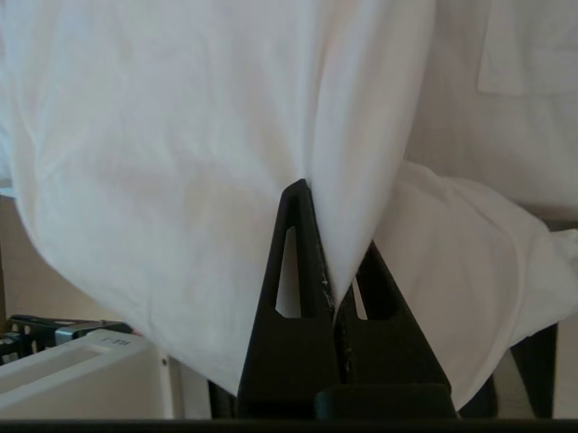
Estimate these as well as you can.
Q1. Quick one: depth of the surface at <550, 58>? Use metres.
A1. Approximately 0.246 m.

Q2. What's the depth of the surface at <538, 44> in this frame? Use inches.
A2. 9.8 in.

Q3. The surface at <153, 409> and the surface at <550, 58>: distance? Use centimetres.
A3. 61.2 cm

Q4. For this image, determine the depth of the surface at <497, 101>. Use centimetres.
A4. 27.2 cm or so.

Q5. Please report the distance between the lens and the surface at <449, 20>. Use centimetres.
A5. Around 27.4 cm.

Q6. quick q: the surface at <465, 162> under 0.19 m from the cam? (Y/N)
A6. N

